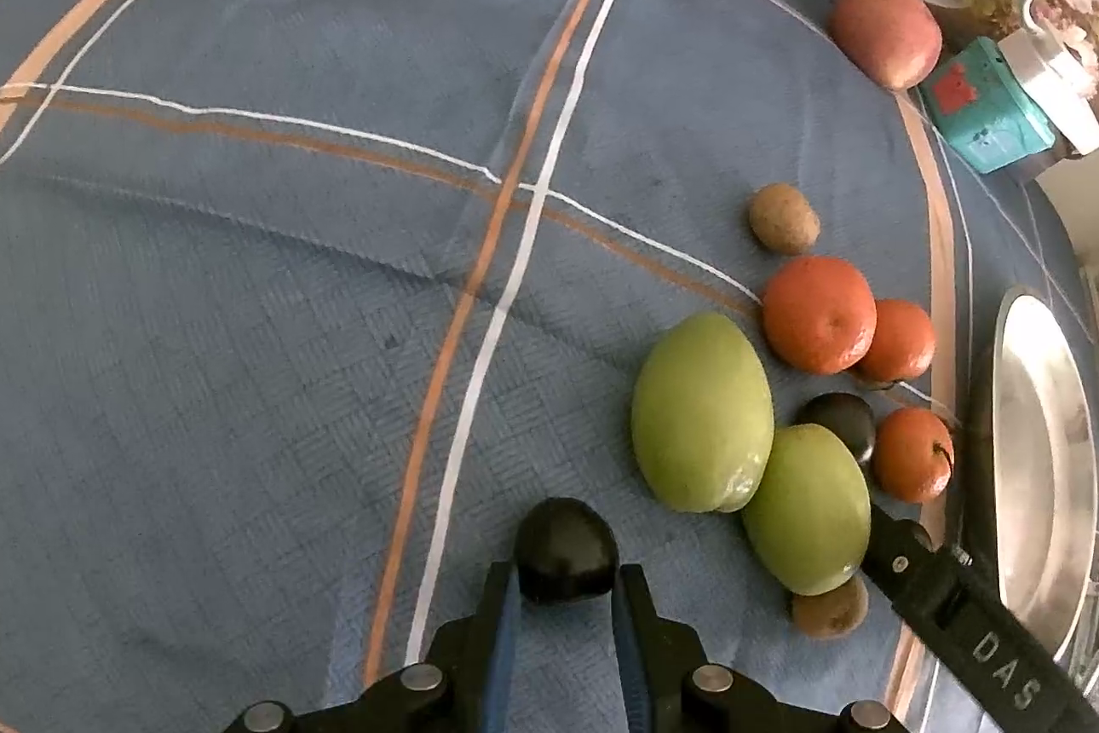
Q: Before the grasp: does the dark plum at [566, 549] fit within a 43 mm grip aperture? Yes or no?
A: yes
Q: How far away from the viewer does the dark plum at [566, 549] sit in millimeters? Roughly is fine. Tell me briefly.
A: Estimated at 122 mm.
